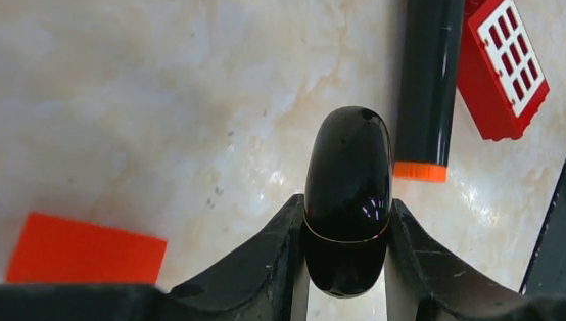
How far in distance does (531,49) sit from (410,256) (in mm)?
295

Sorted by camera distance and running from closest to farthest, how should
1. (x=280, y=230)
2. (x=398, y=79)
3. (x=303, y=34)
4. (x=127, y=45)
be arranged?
1. (x=280, y=230)
2. (x=127, y=45)
3. (x=303, y=34)
4. (x=398, y=79)

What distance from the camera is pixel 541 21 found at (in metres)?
0.386

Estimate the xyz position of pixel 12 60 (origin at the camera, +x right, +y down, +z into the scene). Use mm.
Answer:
(-100, -37, 179)

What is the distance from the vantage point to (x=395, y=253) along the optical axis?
97 millimetres

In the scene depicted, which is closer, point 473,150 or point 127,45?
point 127,45

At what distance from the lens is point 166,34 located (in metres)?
0.208

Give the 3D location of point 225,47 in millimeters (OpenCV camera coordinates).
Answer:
(-28, -56, 222)

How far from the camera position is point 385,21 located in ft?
0.916

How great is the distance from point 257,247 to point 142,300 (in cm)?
6.3

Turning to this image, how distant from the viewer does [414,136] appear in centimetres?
25.9

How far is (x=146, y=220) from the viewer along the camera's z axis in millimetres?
201

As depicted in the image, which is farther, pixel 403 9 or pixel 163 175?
pixel 403 9

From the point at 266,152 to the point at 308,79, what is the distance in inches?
1.94

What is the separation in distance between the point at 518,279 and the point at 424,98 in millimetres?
201

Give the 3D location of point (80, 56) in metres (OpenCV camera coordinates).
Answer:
(-0.081, -0.042, 0.190)

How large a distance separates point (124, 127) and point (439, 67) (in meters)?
0.179

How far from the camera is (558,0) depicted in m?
0.405

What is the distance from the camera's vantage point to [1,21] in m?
0.177

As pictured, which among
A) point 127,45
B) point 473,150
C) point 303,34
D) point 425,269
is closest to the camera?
point 425,269

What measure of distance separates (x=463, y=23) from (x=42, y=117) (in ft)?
0.803

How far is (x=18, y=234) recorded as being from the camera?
0.178 m
